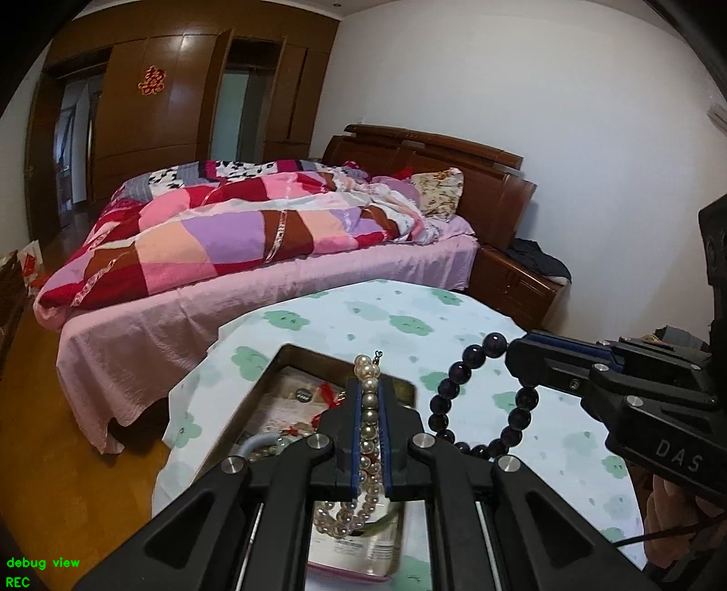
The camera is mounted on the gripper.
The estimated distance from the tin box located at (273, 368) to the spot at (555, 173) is 187.3 centimetres.
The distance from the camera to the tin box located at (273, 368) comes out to 27.0 centimetres.
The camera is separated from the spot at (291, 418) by 25.6 centimetres.
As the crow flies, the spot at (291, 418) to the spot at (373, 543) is 14.3 centimetres.
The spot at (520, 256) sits 141.0 centimetres from the camera.
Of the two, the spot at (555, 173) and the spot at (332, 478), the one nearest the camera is the spot at (332, 478).
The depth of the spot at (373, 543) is 16.5 centimetres.
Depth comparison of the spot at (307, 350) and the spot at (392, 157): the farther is the spot at (392, 157).
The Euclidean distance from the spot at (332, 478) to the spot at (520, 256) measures 165.4 centimetres.
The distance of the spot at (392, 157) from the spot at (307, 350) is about 212.7 centimetres.
